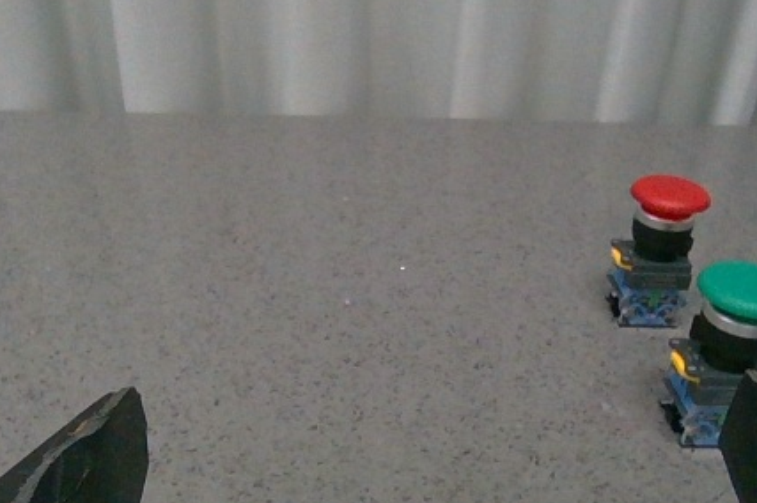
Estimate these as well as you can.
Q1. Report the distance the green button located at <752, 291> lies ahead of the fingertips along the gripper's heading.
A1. 15.6cm

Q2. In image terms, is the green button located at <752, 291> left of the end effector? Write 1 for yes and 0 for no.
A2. 0

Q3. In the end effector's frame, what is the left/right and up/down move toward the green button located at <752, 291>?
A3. 14.6cm to the right, 8.1cm down

